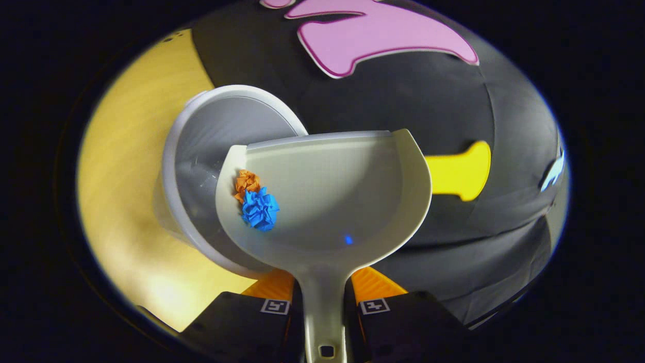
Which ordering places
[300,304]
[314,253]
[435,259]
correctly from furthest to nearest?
1. [435,259]
2. [314,253]
3. [300,304]

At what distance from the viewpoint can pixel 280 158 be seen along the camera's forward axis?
0.19 meters

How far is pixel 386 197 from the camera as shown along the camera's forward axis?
164 mm

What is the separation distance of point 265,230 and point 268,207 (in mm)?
27

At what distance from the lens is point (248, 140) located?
18.3 centimetres

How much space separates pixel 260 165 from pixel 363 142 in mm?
125

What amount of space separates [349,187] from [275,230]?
3.67 inches

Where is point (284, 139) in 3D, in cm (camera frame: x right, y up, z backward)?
(-4.4, 5.6, -18.5)

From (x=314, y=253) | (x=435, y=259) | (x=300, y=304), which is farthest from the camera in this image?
(x=435, y=259)

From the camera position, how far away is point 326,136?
0.18m

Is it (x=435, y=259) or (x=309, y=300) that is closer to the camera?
(x=309, y=300)

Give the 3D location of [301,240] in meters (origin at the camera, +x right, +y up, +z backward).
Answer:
(-0.021, -0.066, -0.153)

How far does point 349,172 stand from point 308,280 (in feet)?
0.42

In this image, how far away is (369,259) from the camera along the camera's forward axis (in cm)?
11.1

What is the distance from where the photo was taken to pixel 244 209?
15.7 centimetres

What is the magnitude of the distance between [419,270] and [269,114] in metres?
0.67

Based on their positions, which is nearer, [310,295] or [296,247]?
[310,295]

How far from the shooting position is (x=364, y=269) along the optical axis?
0.11m

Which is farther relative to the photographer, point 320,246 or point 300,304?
point 320,246

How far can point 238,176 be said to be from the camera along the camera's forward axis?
176 millimetres

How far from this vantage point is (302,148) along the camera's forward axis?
0.607 feet

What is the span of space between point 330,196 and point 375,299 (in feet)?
0.40

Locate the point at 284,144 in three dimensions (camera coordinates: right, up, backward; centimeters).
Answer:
(-4.4, 4.9, -18.3)
